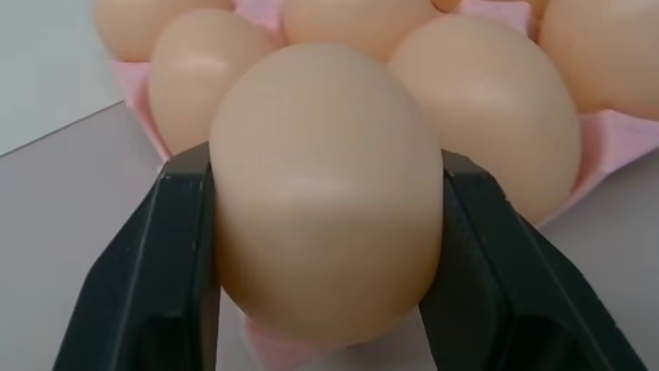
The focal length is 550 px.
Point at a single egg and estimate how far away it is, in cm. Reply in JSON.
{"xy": [326, 188], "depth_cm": 7.3}
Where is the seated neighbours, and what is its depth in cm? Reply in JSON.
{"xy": [490, 114], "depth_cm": 10.5}
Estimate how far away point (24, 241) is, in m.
0.159
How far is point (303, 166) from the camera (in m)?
0.074
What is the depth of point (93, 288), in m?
0.066
